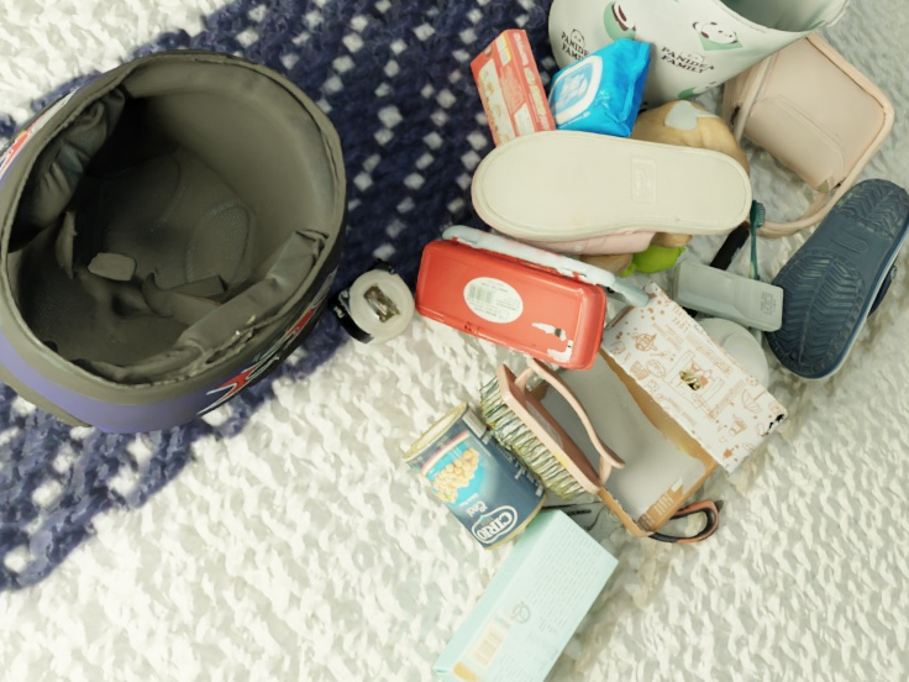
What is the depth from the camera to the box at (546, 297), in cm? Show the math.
Edges: (420, 260), (604, 328)
True size across the view: about 17.5 cm
Apparent size = sqrt((604 - 420)^2 + (328 - 260)^2) = 196 px
Focal length: about 1130 px
Distance from the camera = focal length * true size / apparent size = 1130 * 17.5 / 196 = 100.9 cm
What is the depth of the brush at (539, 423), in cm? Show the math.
Edges: (496, 374), (605, 484)
True size across the view: about 13.7 cm
Apparent size = sqrt((605 - 496)^2 + (484 - 374)^2) = 155 px
Distance from the camera = focal length * true size / apparent size = 1130 * 13.7 / 155 = 99.9 cm
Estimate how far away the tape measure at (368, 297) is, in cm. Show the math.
Edges: (345, 331), (407, 284)
True size across the view: about 6.9 cm
Apparent size = sqrt((407 - 345)^2 + (331 - 284)^2) = 78 px
Distance from the camera = focal length * true size / apparent size = 1130 * 6.9 / 78 = 100.0 cm
